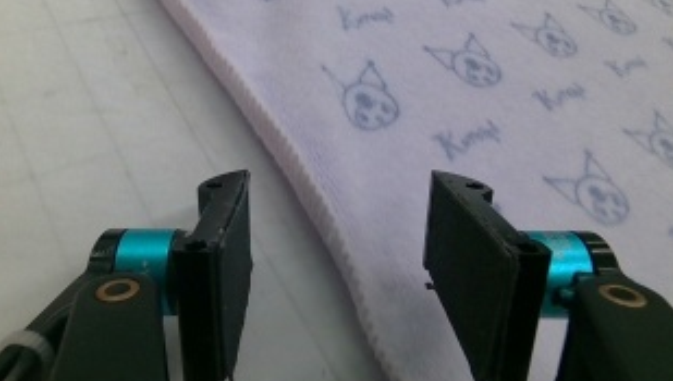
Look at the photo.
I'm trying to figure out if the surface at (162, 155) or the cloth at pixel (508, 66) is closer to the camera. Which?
The nearer one is the surface at (162, 155).

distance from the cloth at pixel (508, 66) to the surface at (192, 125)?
~12.7 centimetres

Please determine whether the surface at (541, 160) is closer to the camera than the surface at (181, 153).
no

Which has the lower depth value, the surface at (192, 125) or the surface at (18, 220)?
The surface at (18, 220), by the look of it.

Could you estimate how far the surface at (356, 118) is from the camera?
The depth is 13.7 centimetres.

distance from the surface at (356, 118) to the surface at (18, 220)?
About 8.9 centimetres apart.

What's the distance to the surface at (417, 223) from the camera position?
I'd say 11.8 centimetres.

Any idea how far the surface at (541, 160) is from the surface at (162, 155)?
It's about 12.3 centimetres.

